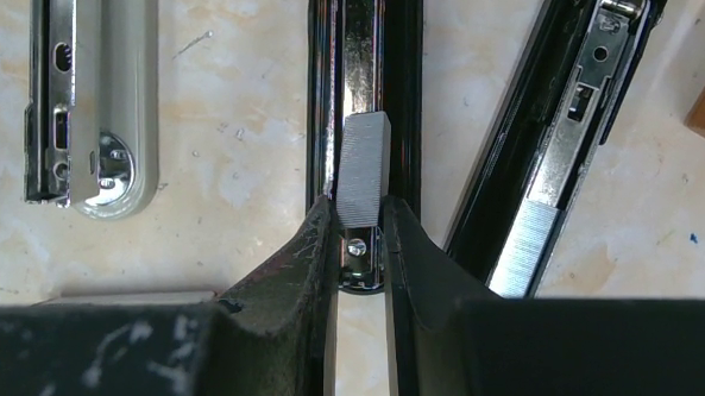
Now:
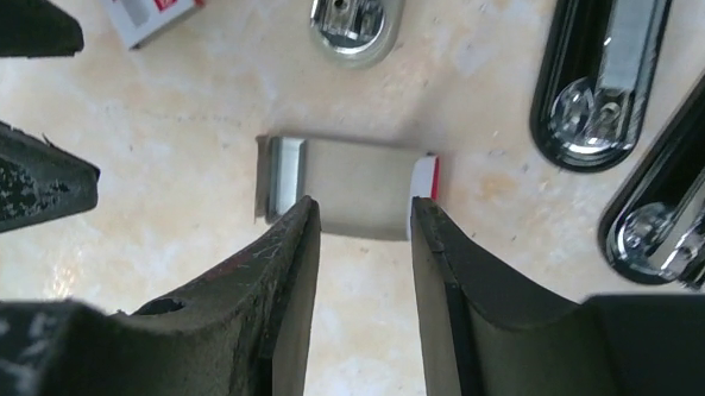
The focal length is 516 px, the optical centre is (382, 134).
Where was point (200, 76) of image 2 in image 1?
out of view
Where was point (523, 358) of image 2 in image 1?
on the gripper
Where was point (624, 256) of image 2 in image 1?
hidden
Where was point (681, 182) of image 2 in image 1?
hidden
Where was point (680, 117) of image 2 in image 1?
[459, 216]
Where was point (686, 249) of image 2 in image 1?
hidden
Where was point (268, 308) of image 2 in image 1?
on the gripper
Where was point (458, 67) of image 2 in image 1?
[228, 198]
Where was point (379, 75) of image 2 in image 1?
[150, 218]
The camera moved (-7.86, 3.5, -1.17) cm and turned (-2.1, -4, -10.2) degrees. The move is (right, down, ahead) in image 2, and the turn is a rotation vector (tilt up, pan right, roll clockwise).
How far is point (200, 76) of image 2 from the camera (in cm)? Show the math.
Match in image 1: out of view, so can't triangulate
Depth by eye ≈ 23.1 cm
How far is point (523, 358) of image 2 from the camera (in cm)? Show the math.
Match in image 1: it moves with the camera, so can't triangulate
Depth by eye ≈ 4.7 cm
